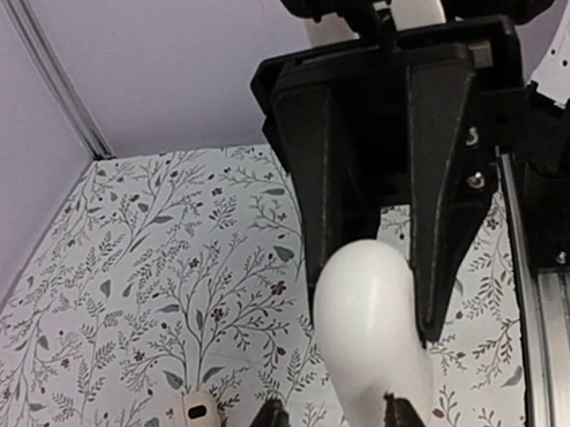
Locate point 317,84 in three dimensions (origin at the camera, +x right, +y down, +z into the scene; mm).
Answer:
(10, -43, 149)

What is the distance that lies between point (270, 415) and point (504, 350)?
1.213 feet

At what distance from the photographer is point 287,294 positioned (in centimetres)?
50.3

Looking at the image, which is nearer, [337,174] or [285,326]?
[337,174]

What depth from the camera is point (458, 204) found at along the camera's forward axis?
15.0 cm

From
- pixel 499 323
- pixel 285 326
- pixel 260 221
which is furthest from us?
pixel 260 221

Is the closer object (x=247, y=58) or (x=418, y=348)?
(x=418, y=348)

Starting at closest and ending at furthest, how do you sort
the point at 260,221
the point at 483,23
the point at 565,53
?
the point at 483,23 < the point at 565,53 < the point at 260,221

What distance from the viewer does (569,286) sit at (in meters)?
0.40

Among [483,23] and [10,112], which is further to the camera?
[10,112]

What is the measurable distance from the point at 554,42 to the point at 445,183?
35.6 cm

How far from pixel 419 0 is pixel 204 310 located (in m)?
0.44

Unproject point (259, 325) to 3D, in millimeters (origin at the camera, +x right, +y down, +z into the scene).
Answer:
(-29, 120, 485)

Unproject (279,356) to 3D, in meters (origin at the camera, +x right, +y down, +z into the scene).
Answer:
(-0.007, 0.145, 0.453)

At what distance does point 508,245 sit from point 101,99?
2.356 ft

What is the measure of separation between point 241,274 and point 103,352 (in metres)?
0.20

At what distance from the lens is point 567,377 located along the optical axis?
1.112 ft

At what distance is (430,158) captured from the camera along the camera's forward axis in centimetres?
12.1

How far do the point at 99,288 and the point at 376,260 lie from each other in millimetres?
566

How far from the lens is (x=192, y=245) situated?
23.61 inches

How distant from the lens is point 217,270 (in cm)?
55.7

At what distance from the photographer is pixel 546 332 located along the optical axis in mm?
377

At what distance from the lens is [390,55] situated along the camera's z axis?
143 mm
